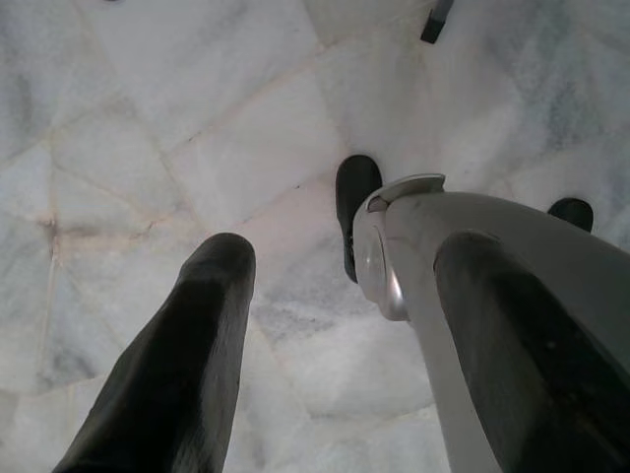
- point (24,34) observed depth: 55.4cm.
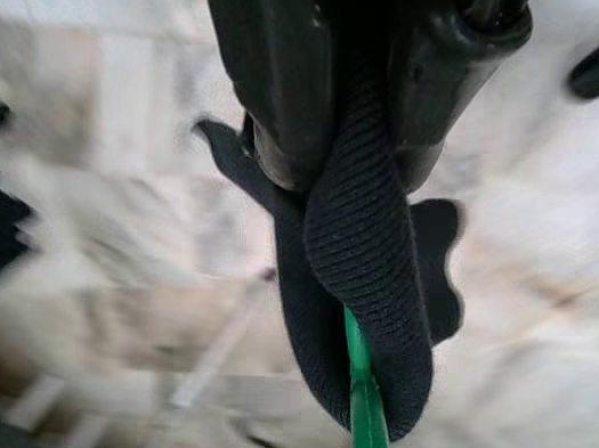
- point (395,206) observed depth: 7.6cm.
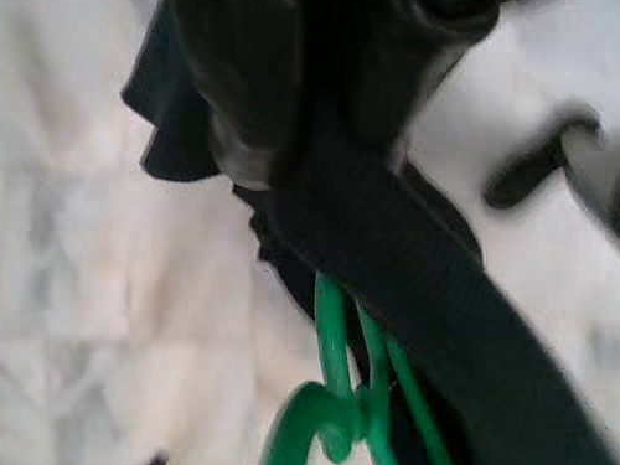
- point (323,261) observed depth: 7.7cm.
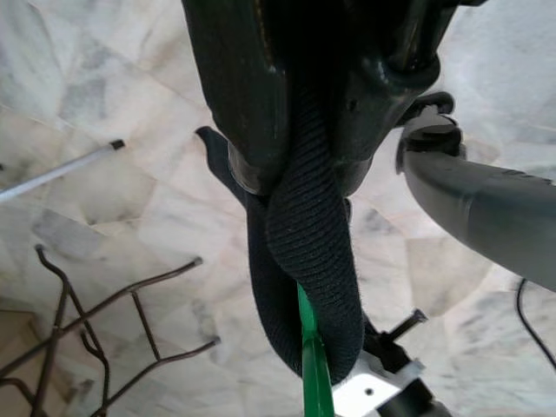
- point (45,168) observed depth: 101.9cm.
